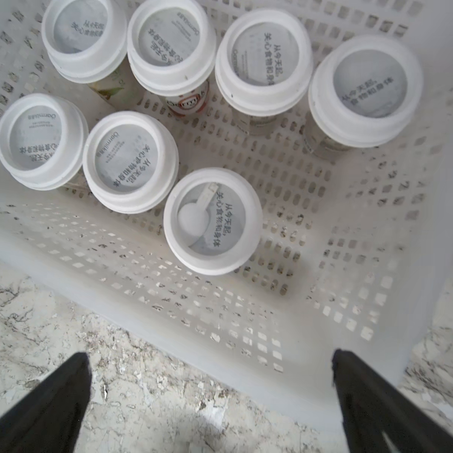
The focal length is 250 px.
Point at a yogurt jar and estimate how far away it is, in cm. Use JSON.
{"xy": [262, 71], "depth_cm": 18.0}
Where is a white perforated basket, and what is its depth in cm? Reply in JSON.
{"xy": [341, 279], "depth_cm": 19.3}
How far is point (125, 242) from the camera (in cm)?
24.5
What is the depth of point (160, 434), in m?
0.246
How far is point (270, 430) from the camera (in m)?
0.235
